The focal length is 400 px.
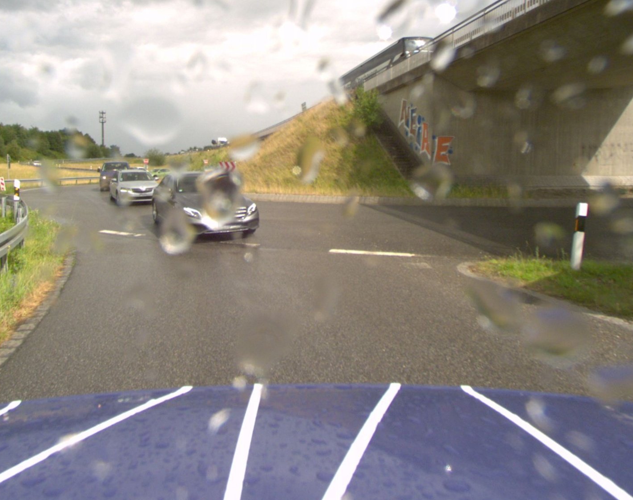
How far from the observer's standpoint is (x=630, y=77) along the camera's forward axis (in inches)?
731

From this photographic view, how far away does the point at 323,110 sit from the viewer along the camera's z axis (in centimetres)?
2796

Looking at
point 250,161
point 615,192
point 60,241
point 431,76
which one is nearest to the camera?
point 60,241

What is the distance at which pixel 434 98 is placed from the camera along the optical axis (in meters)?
20.2

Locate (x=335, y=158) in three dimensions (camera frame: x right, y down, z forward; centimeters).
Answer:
(92, -508, 2213)

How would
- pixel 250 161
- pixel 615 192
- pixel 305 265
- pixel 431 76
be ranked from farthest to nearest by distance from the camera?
pixel 250 161 → pixel 615 192 → pixel 431 76 → pixel 305 265

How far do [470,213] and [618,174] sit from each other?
1435 centimetres

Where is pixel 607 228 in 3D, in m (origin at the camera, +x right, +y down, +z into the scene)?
(7.27, -0.65, 11.53)

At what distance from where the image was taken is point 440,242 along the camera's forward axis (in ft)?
31.1

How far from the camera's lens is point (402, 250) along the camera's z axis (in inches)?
342

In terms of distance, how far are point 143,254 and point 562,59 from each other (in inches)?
611

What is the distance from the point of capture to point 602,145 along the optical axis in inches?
891

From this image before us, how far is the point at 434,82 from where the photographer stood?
65.7ft

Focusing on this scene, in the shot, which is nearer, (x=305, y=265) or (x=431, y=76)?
(x=305, y=265)

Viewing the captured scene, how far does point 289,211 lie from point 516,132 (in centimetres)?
1389

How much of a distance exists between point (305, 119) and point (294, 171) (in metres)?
11.1

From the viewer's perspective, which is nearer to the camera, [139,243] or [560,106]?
[139,243]

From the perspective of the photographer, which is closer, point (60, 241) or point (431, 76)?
point (60, 241)

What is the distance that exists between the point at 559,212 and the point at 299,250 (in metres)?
10.2

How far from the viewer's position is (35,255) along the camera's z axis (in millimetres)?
7273

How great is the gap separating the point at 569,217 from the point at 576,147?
11.4 metres

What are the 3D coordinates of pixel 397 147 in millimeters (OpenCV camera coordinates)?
(4364, -5720, 22681)

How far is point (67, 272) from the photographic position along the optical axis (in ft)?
20.9
